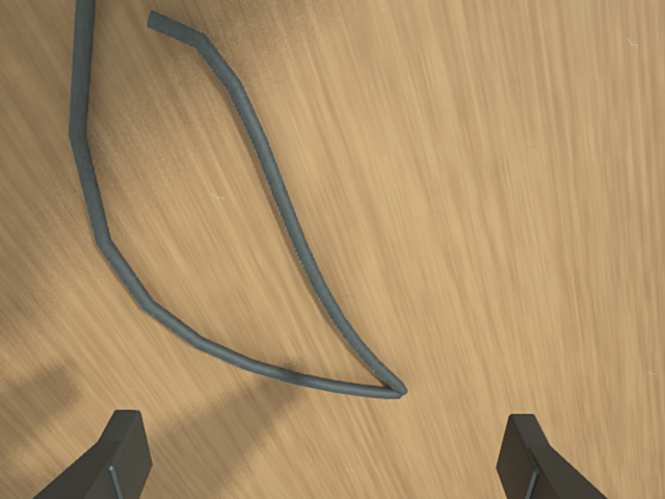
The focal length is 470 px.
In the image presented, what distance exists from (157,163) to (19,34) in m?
0.053

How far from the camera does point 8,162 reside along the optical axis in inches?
6.16

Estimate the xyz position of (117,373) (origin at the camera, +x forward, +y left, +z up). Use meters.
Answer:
(0.196, 0.089, -0.052)

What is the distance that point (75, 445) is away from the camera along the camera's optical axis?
0.210 meters

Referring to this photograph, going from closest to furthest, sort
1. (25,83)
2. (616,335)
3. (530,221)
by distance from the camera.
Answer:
(25,83) < (530,221) < (616,335)

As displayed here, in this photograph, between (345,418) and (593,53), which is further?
(345,418)

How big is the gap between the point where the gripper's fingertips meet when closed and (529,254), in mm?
117

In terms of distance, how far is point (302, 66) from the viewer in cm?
15.2

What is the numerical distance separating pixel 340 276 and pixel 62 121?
4.31 inches

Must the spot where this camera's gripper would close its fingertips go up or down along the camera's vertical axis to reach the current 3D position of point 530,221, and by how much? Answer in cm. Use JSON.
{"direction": "up", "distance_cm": 5.8}

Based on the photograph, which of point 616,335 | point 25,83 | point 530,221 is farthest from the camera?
point 616,335

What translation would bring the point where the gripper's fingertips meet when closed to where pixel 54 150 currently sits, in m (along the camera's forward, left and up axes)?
(0.040, 0.091, 0.080)

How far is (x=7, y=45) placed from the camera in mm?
142

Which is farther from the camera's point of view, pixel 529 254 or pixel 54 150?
pixel 529 254

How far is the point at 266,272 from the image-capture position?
0.597ft

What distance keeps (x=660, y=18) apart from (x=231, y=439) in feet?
0.766

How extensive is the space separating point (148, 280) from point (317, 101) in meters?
0.092

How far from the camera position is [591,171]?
0.175 metres

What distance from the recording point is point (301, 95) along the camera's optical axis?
0.155 metres

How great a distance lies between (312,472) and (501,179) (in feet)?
0.535

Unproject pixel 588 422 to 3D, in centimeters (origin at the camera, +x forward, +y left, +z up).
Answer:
(23.1, -12.6, -8.5)

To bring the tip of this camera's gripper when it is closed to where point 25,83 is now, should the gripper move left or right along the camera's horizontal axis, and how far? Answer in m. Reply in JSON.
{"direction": "left", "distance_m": 0.094}

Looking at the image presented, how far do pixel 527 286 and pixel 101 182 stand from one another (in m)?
0.168

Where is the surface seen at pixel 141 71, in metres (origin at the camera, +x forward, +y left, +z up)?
(0.148, 0.060, 0.056)

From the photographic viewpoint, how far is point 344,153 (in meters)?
0.165

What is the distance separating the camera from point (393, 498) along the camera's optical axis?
0.797 feet
